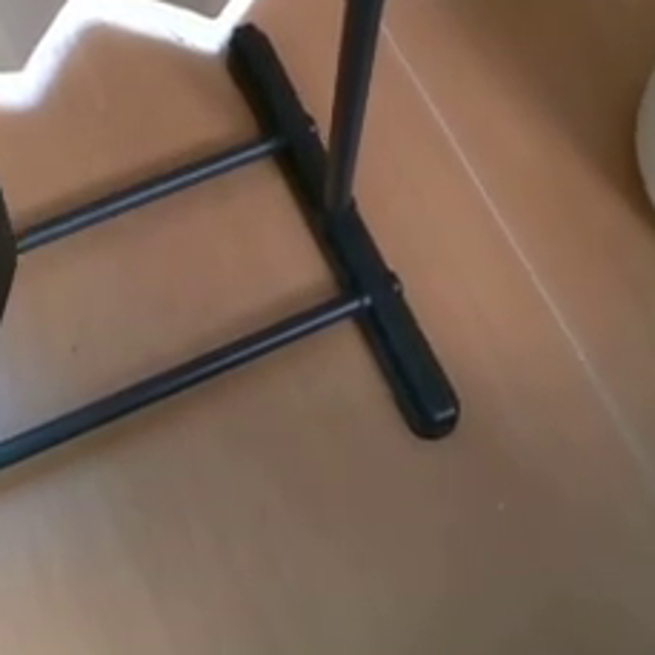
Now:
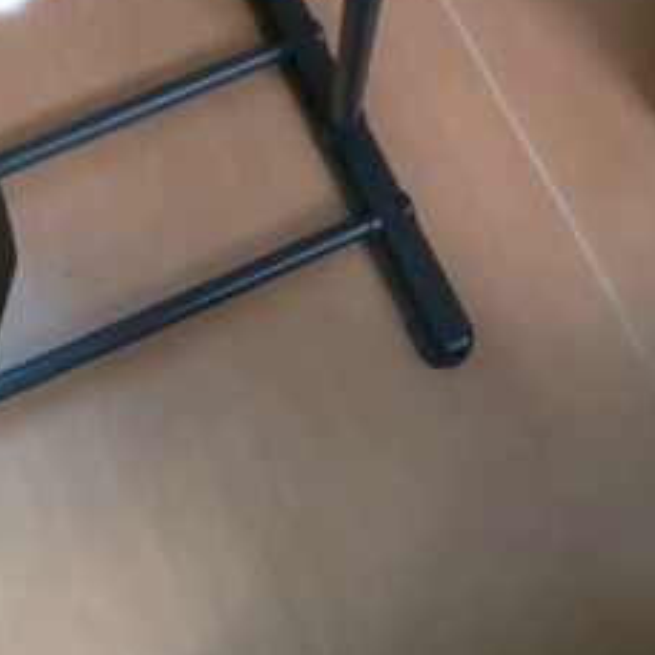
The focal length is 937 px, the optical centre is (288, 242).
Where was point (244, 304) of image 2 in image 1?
[240, 377]
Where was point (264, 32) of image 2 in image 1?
[261, 127]
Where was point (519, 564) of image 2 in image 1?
[506, 630]
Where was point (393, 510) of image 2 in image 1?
[383, 576]
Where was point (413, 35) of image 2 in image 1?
[398, 131]
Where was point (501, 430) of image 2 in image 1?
[487, 498]
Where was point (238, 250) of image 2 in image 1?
[235, 325]
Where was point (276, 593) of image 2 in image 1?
out of view
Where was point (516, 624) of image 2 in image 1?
out of view
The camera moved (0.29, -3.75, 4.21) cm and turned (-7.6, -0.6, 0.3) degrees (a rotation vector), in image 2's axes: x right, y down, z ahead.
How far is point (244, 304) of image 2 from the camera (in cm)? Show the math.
In image 1: (240, 377)
Lens distortion: small
Without the rotation = (240, 377) rotated by (7.6, 0.6, -0.3) degrees = (251, 252)
Shift in y = 252 − 304 = -52 px
Pixels from centre = 252 − 242 = 10 px
Depth = (focal length × move down − pixels from centre × move ahead) / shift = (937 × (-3.75) − 10 × 4.21) / (-52) = (-3513.75 − 42.1) / (-52) = -3555.85 / (-52) = 68.4 cm
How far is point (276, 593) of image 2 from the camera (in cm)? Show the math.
In image 1: out of view, so can't triangulate
Depth by eye ≈ 63.2 cm
